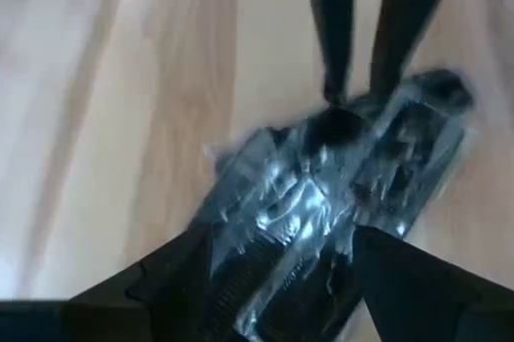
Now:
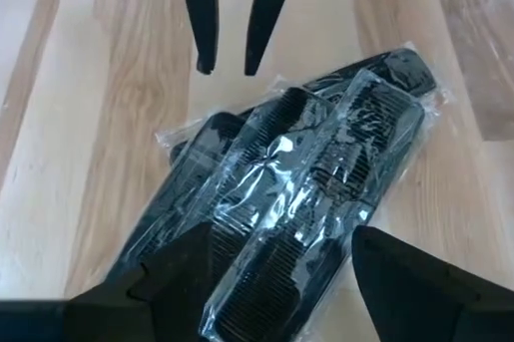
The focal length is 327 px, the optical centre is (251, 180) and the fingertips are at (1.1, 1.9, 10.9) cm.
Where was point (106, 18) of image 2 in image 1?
[155, 34]
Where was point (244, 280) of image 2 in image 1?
[284, 288]
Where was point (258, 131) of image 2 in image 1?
[299, 146]
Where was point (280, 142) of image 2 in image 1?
[322, 157]
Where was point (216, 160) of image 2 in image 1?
[259, 172]
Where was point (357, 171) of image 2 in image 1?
[395, 187]
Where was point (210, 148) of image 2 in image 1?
[253, 160]
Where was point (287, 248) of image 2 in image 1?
[326, 258]
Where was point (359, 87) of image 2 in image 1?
[398, 106]
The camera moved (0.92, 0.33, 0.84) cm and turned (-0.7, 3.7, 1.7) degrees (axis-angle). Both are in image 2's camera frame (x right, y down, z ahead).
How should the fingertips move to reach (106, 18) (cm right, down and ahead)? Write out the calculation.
Same point in image 1: (155, 34)
Lens distortion: small
Corrected for the turn = (155, 34) rotated by (0.7, -3.7, -1.7) degrees = (126, 29)
Disparity in x = 126 - 106 = 20 px
Pixels from centre = 126 - 251 = -125 px
Depth = (focal length × move right - pixels from centre × move ahead) / disparity = (327 × 0.92 - (-125) × 0.84) / 20 = (300.84 - (-105)) / 20 = 405.84 / 20 = 20.3 cm
Right of the camera ≈ -9.1 cm
Down from the camera ≈ -10.2 cm
Offset = (right, down, depth) - fingertips = (-9.1, -10.2, 20.3) - (1.1, 1.9, 10.9) = (-10.2, -12.1, 9.4) cm
Between the fingers? no
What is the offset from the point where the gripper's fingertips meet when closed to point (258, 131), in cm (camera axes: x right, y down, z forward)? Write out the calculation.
Same point in image 1: (299, 146)
Lens distortion: small
Corrected for the turn = (299, 146) rotated by (0.7, -3.7, -1.7) degrees = (277, 141)
Disparity in x = 277 - 258 = 19 px
Pixels from centre = 277 - 251 = 26 px
Depth = (focal length × move right - pixels from centre × move ahead) / disparity = (327 × 0.92 - 26 × 0.84) / 19 = (300.84 - 21.84) / 19 = 279 / 19 = 14.7 cm
Right of the camera = (x - centre x) × depth / focal length = (258 - 251) × 14.7 / 327 = 0.3 cm
Down from the camera = (y - centre y) × depth / focal length = (131 - 180) × 14.7 / 327 = -2.2 cm
Offset = (right, down, depth) - fingertips = (0.3, -2.2, 14.7) - (1.1, 1.9, 10.9) = (-0.8, -4.1, 3.8) cm
Between the fingers? no
